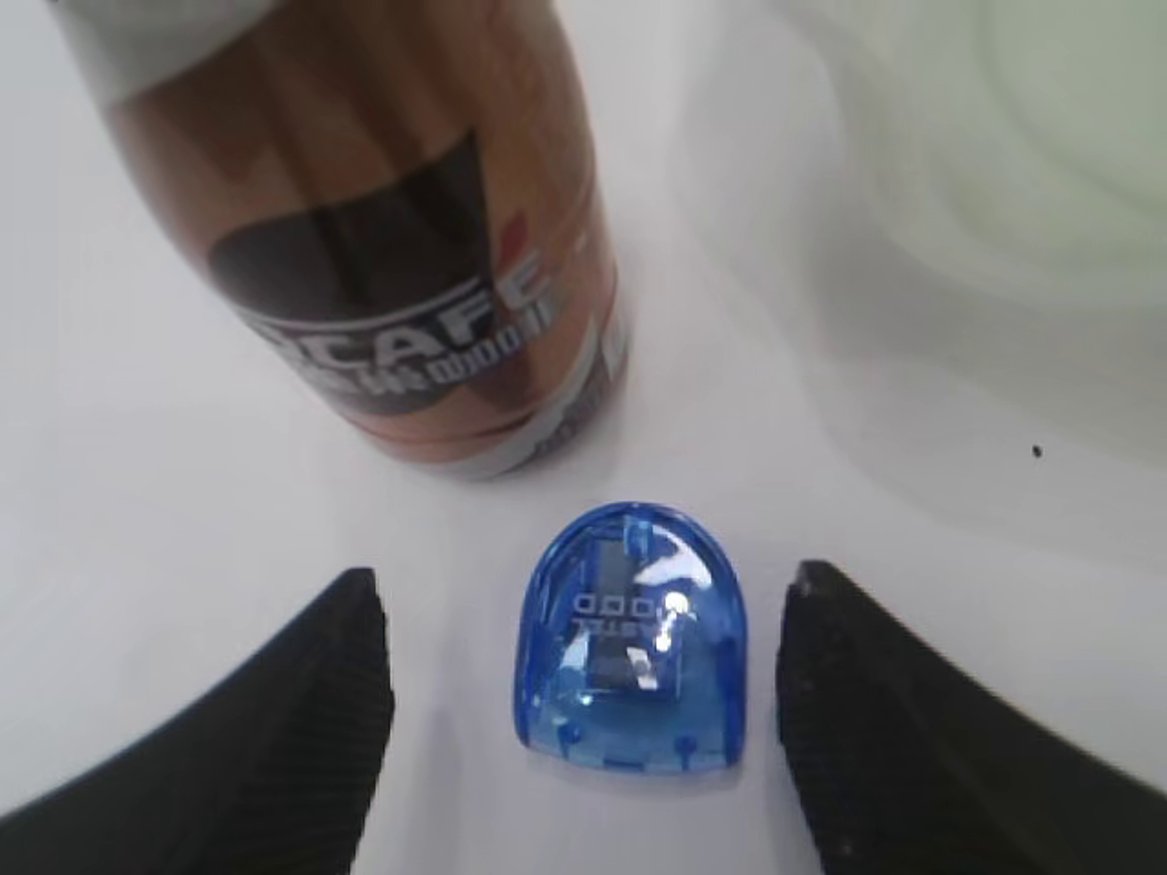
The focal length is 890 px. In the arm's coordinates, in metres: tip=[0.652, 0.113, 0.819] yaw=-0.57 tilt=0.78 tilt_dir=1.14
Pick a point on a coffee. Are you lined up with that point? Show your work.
Coffee: at (402, 237)
Going straight down, the gripper lands at: (594, 609)
Offset right in the picture ≈ -0.014 m
Offset up in the picture ≈ 0.034 m
Picture right, in the arm's axes = (cos(yaw), sin(yaw)) = (cos(-0.57), sin(-0.57)) = (0.842, -0.540)
Picture up, in the arm's axes = (-sin(yaw), cos(yaw)) = (0.540, 0.842)
Move = offset right × picture right + offset up × picture up = -0.014 × (0.842, -0.540) + 0.034 × (0.540, 0.842) = (0.007, 0.036) m
Target = tip + move = (0.652, 0.113) + (0.007, 0.036) = (0.659, 0.149) m
Distance to move = √(0.007² + 0.036²) = 0.037 m
Lined up (within 0.02 m)? 0.037 ≥ 0.02, so no
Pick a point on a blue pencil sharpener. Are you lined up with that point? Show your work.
Blue pencil sharpener: at (631, 638)
Going straight down, the gripper lands at: (594, 609)
Offset right in the picture ≈ 0.006 m
Offset up in the picture ≈ -0.004 m
Picture right, in the arm's axes = (cos(yaw), sin(yaw)) = (cos(-0.57), sin(-0.57)) = (0.842, -0.540)
Picture up, in the arm's axes = (-sin(yaw), cos(yaw)) = (0.540, 0.842)
Move = offset right × picture right + offset up × picture up = 0.006 × (0.842, -0.540) + (-0.004) × (0.540, 0.842) = (0.003, -0.007) m
Target = tip + move = (0.652, 0.113) + (0.003, -0.007) = (0.655, 0.106) m
Distance to move = √(0.003² + (-0.007)²) = 0.008 m
Lined up (within 0.02 m)? 0.008 < 0.02, so yes
